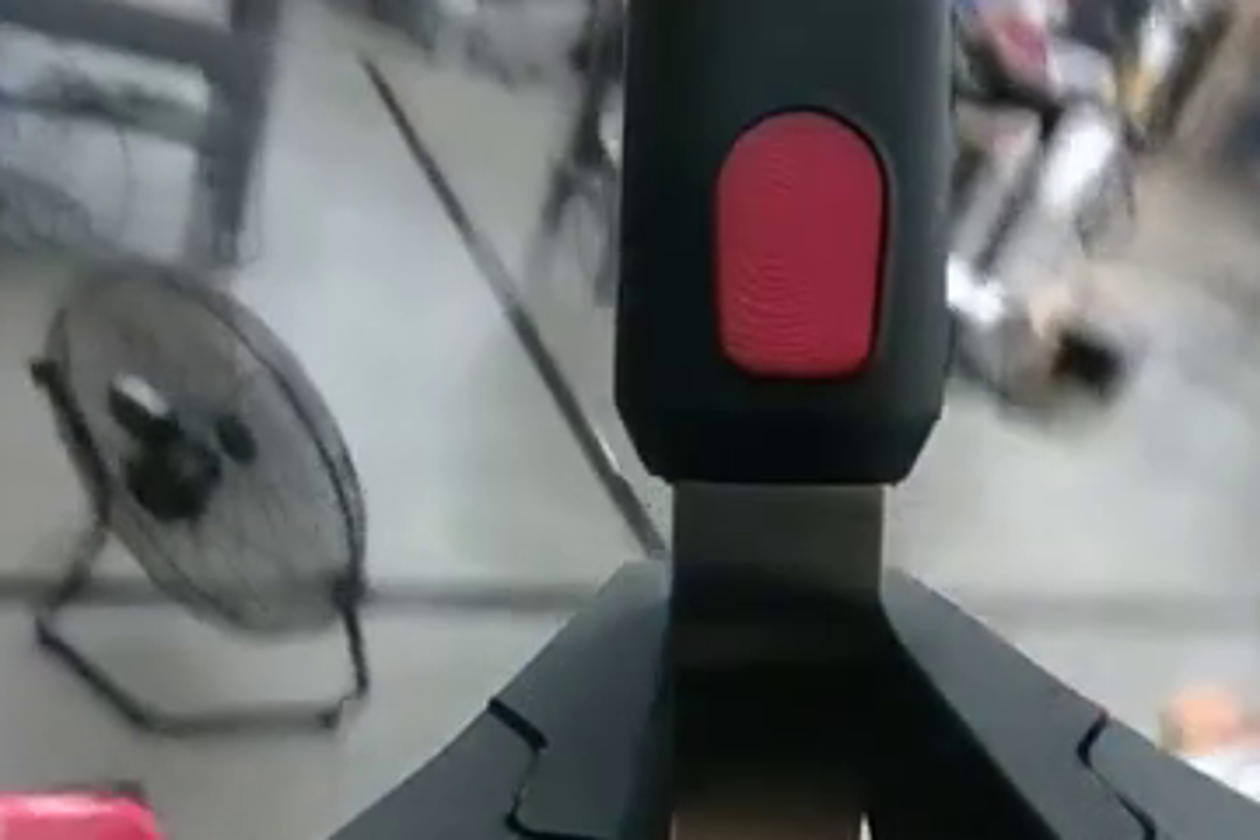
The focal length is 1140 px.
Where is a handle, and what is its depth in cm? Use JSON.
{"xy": [782, 138], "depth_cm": 9.0}
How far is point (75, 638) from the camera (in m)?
1.66
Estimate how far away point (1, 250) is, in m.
2.64
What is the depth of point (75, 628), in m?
1.68
